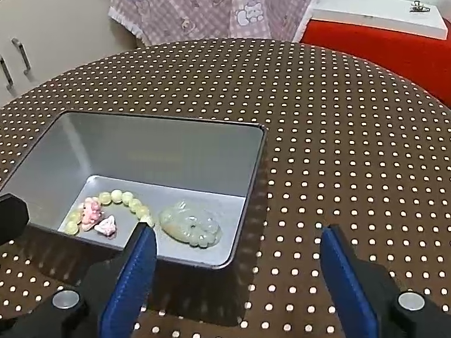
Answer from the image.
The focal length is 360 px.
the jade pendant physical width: 0.024 m.
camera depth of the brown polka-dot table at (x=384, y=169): 0.258 m.
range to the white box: 1.274 m.
